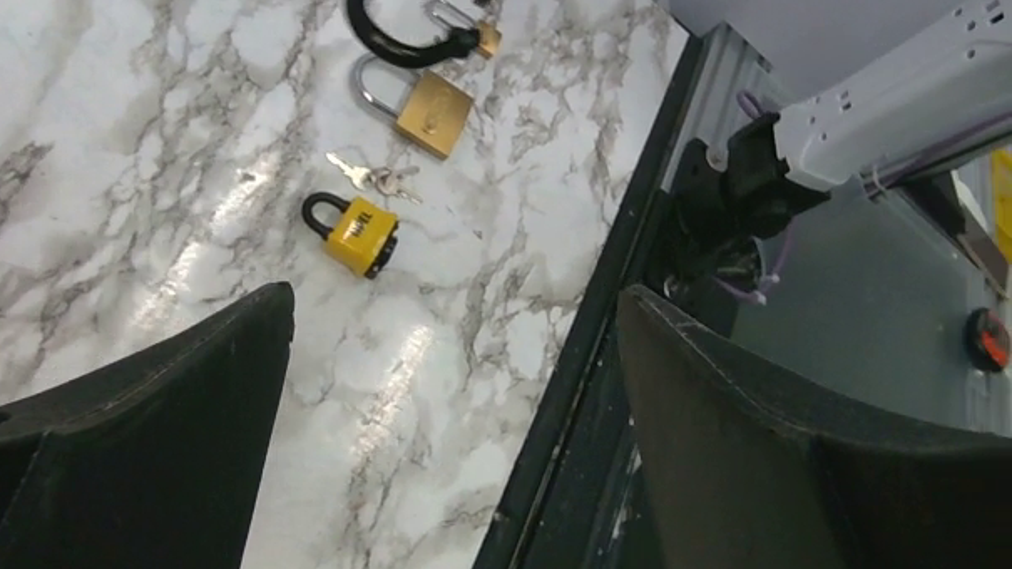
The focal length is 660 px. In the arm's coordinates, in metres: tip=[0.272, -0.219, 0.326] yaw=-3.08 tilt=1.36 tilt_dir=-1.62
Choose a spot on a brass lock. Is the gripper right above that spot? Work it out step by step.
Brass lock: pixel (430, 119)
Spot straight below the gripper: (242, 452)
Error right in the picture ≈ 0.105 m
Error up in the picture ≈ 0.261 m
Picture right, in the arm's axes = (cos(yaw), sin(yaw)) = (cos(-3.08), sin(-3.08)) = (-0.998, -0.062)
Picture up, in the arm's axes = (-sin(yaw), cos(yaw)) = (0.062, -0.998)
Move = error right · picture right + error up · picture up = 0.105 · (-0.998, -0.062) + 0.261 · (0.062, -0.998) = (-0.089, -0.267) m
New position = tip + move = (0.272, -0.219) + (-0.089, -0.267) = (0.183, -0.486) m
Distance to move = √((-0.089)² + (-0.267)²) = 0.281 m
Lined up (within 0.02 m)? 0.281 ≥ 0.02, so no
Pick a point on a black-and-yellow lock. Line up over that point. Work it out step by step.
Black-and-yellow lock: pixel (360, 243)
Spot straight below the gripper: (242, 452)
Error right in the picture ≈ 0.052 m
Error up in the picture ≈ 0.136 m
Picture right, in the arm's axes = (cos(yaw), sin(yaw)) = (cos(-3.08), sin(-3.08)) = (-0.998, -0.062)
Picture up, in the arm's axes = (-sin(yaw), cos(yaw)) = (0.062, -0.998)
Move = error right · picture right + error up · picture up = 0.052 · (-0.998, -0.062) + 0.136 · (0.062, -0.998) = (-0.043, -0.139) m
New position = tip + move = (0.272, -0.219) + (-0.043, -0.139) = (0.229, -0.358) m
Distance to move = √((-0.043)² + (-0.139)²) = 0.145 m
Lined up before moving (within 0.02 m)? 0.145 ≥ 0.02, so no
